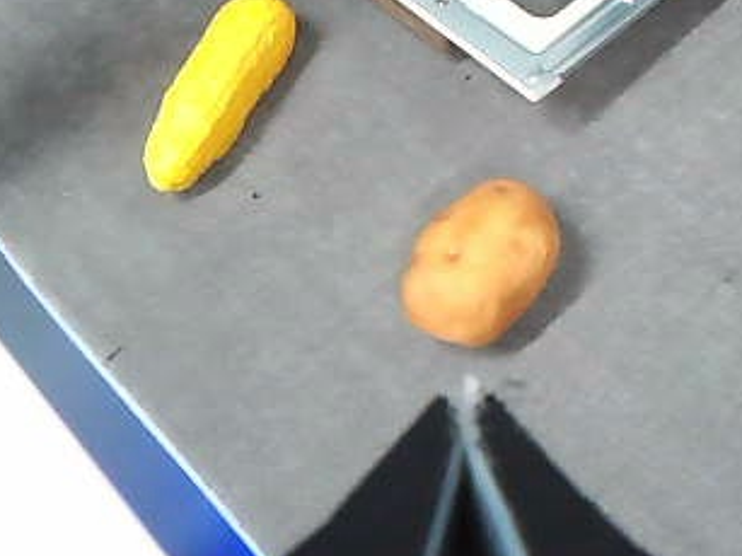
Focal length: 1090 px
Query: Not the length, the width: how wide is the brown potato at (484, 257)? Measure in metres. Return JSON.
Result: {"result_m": 0.061}
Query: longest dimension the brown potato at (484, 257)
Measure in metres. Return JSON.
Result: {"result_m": 0.087}
